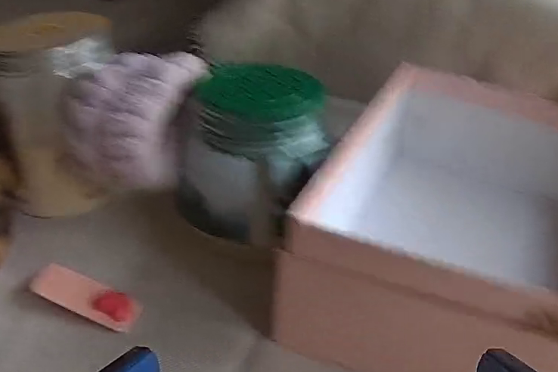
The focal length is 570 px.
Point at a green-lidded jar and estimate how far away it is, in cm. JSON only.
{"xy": [254, 143], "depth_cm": 25.8}
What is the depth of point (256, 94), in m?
0.269
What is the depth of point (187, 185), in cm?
28.0
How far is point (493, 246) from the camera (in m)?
0.321
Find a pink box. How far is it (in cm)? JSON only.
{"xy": [472, 218], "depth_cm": 34.4}
